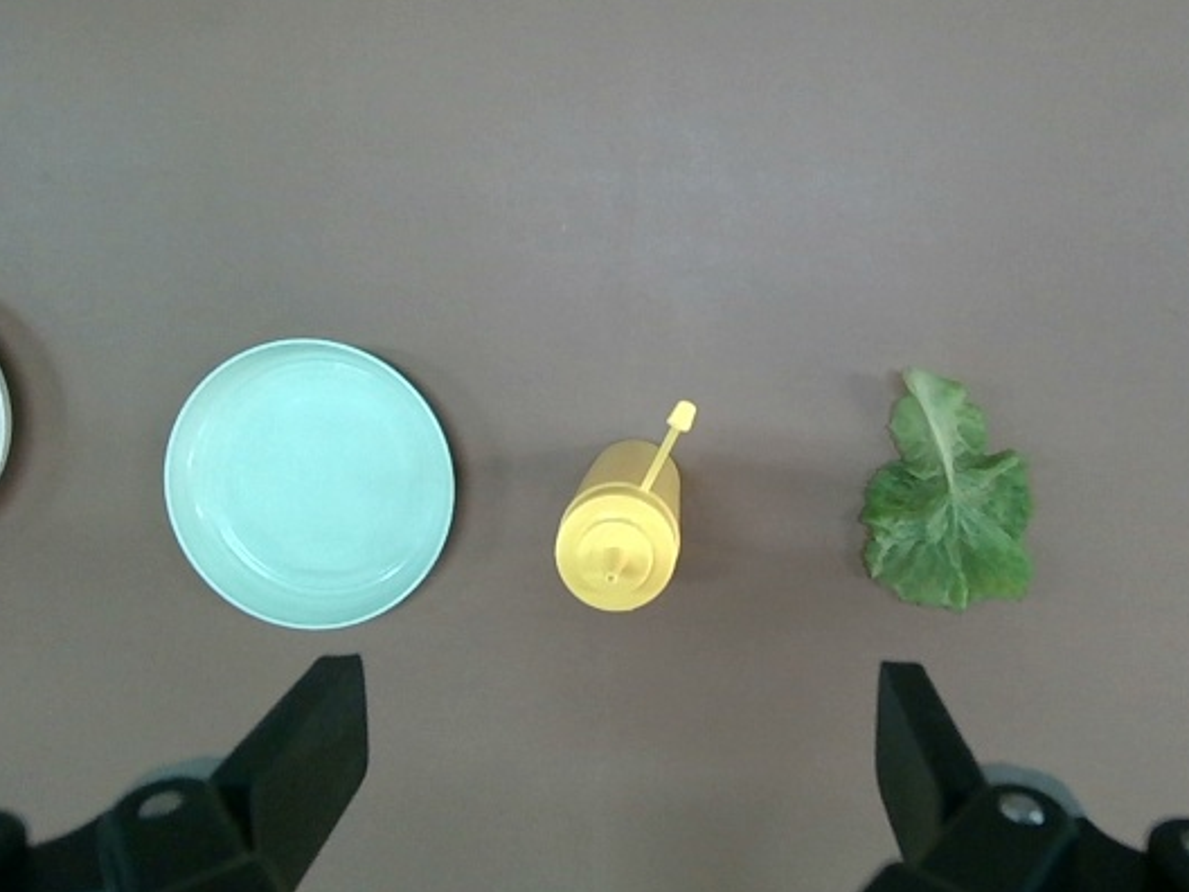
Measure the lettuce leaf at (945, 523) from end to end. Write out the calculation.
Physical size ≈ 15.3 cm
Opposite edges: (942, 378), (948, 606)
Size in the image = √((948 − 942)² + (606 − 378)²) = 228 px
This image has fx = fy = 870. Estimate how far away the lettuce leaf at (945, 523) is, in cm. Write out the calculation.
Depth = focal length × physical size / size in the image = 870 × 15.3 / 228 = 58.4 cm
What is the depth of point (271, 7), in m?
0.585
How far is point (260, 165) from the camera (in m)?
0.592
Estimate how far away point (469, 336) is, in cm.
59.7
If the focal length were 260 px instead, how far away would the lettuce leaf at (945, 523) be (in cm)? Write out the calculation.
Depth = focal length × physical size / size in the image = 260 × 15.3 / 228 = 17.4 cm
